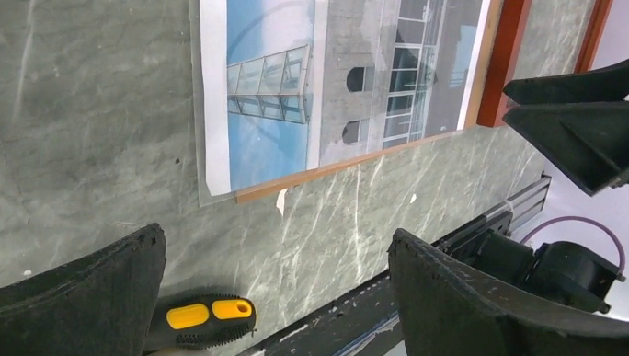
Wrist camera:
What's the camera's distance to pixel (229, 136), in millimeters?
220 millimeters
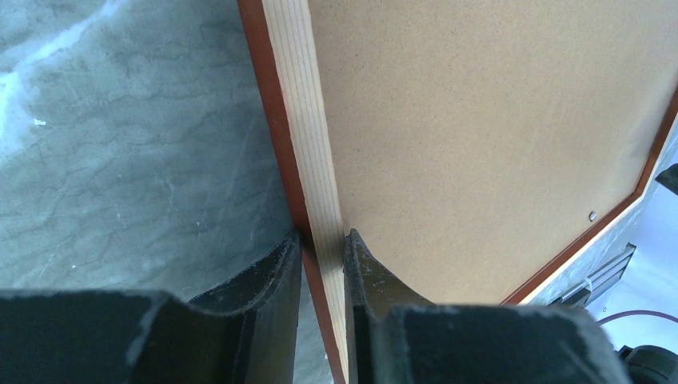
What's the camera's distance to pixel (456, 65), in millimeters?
155 millimeters
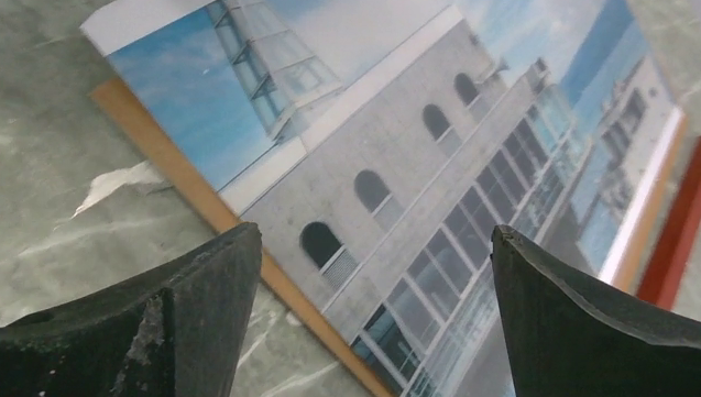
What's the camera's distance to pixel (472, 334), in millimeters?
251 millimeters
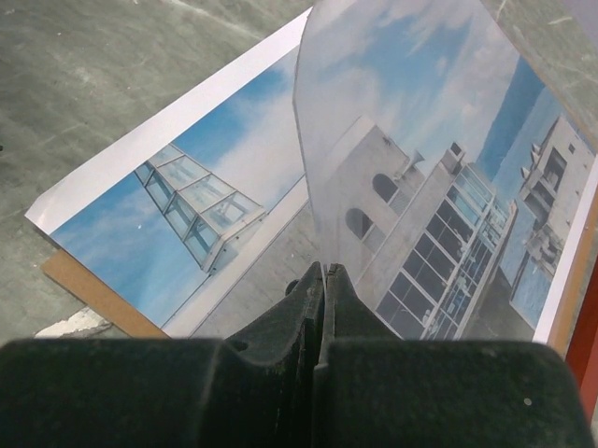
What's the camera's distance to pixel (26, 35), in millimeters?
205 millimeters
